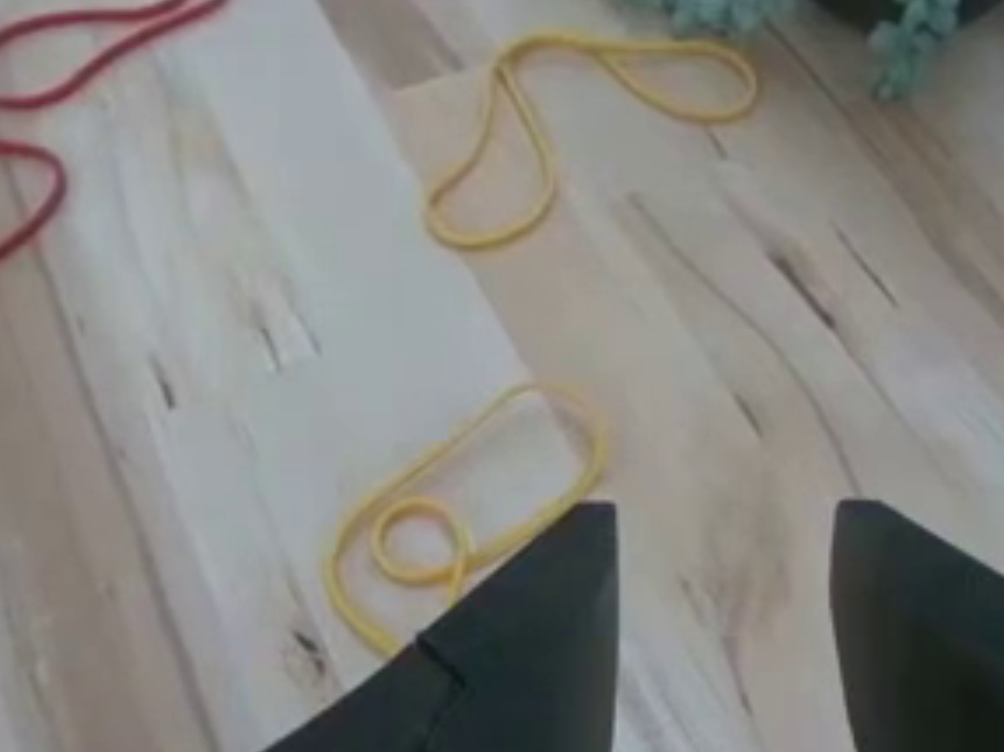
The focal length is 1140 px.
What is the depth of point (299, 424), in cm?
27.2
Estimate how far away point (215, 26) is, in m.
0.343
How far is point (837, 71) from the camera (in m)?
0.362
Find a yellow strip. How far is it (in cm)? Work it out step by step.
Position in the image: (386, 505)
Edge pixels: (336, 611), (587, 403)
Size in pixels = sqrt((587 - 336)^2 + (611 - 403)^2) = 326 px
Physical size ≈ 7.7 cm
Distance = focal length * physical size / size in pixels = 1140 * 7.7 / 326 = 26.9 cm
